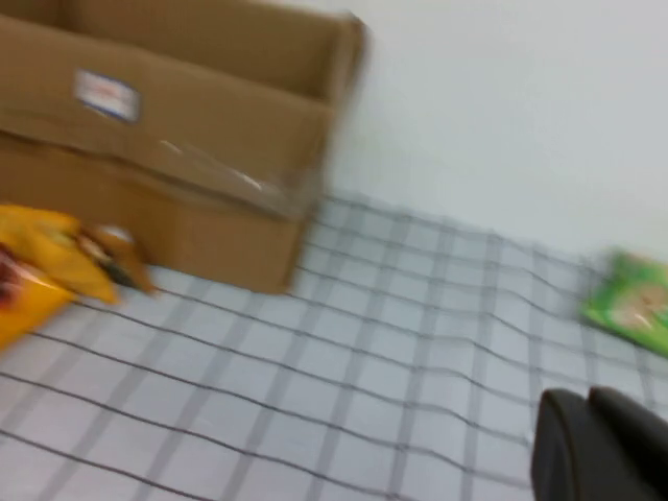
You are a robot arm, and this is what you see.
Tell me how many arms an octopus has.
An octopus has eight arms.
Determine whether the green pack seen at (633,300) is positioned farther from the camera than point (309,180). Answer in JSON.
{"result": true}
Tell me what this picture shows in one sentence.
A blurry view of a white surface with a dark grid pattern, holding an open cardboard box, some yellow-orange packaging on the left and a green packet on the right, with part of a dark gripper at the lower right.
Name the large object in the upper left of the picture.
It is an open brown cardboard box.
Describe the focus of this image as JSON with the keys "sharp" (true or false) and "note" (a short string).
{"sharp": false, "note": "The whole scene looks soft and blurry."}
